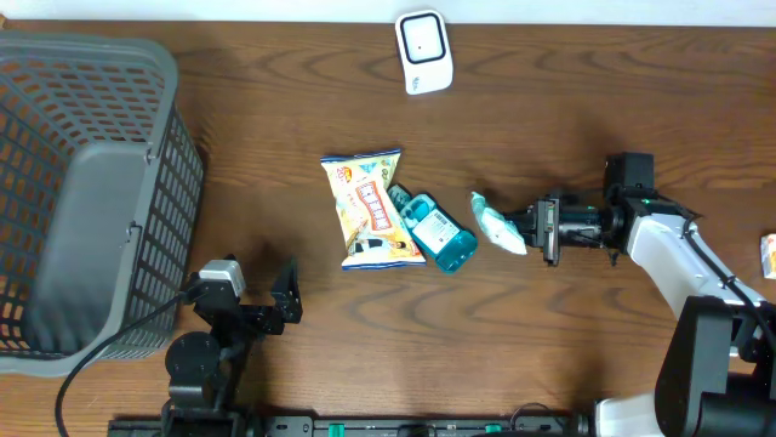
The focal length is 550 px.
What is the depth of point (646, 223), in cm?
61.1
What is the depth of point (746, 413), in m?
0.45
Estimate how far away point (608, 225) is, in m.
0.67
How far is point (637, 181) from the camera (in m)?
0.71
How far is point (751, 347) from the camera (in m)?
0.48
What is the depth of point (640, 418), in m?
0.58
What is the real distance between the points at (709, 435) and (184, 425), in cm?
52.4
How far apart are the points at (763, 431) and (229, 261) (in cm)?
62.8
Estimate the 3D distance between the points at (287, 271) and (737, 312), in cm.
49.5
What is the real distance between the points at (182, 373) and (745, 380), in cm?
52.9
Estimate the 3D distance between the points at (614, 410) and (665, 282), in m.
0.18
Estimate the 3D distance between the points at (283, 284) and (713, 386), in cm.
47.0
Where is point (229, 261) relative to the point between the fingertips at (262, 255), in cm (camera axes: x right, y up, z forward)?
-4.7, -0.9, 0.7
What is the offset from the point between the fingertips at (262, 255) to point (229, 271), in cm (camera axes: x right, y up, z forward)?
-4.8, -2.3, 0.9
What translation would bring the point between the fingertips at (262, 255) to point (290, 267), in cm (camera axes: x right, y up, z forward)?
4.5, -1.4, -3.7
